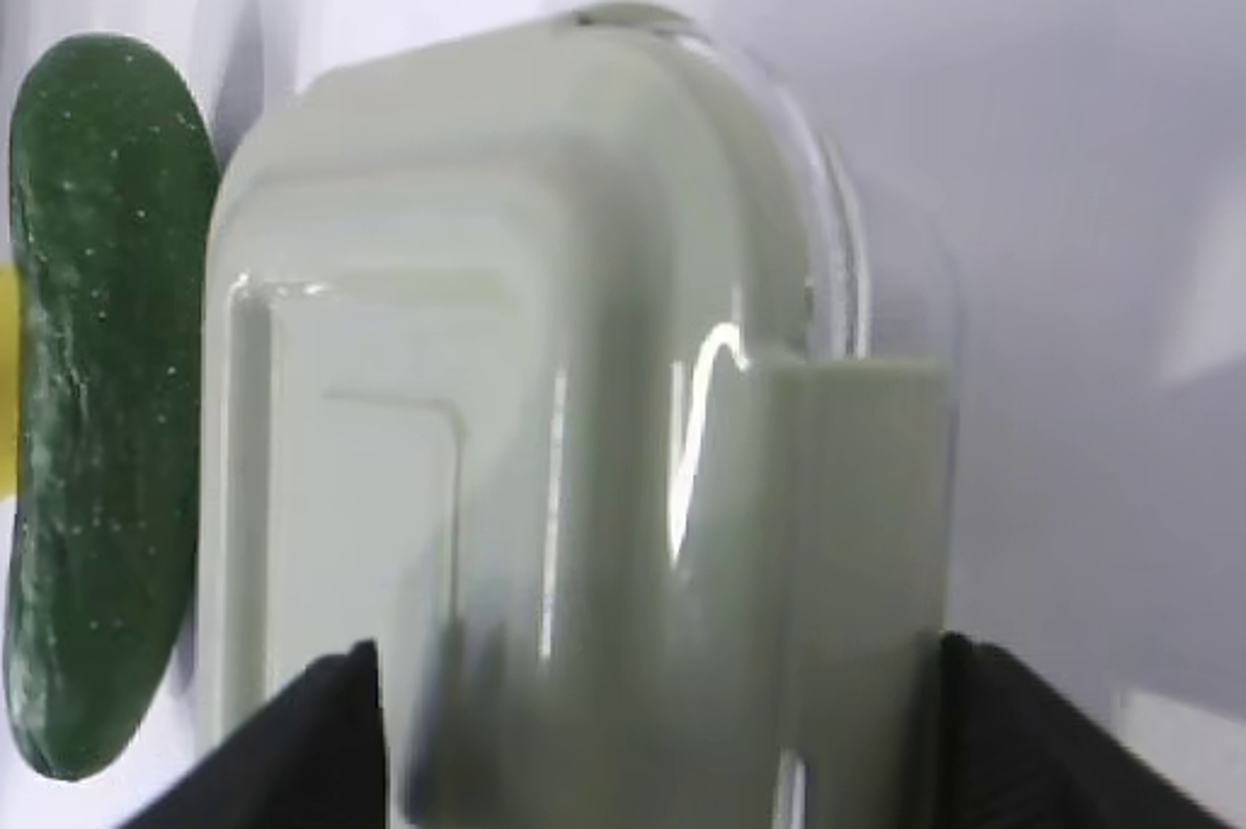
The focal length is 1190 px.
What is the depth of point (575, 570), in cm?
10.0
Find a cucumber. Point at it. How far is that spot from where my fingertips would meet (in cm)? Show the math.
Where the fingertips would meet: pixel (648, 719), depth: about 12.1 cm
Cucumber: pixel (112, 168), depth: about 24.9 cm
Ahead = object depth - fingertip depth = 24.9 - 12.1 = 12.8 cm
Right of the fingertips: about -11.2 cm
Down from the fingertips: about -8.8 cm
Total distance = sqrt(ahead^2 + right^2 + down^2) = sqrt(12.8^2 + (-11.2)^2 + (-8.8)^2) = 19.1 cm
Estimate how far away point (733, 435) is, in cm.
9.5
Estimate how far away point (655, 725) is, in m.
0.100
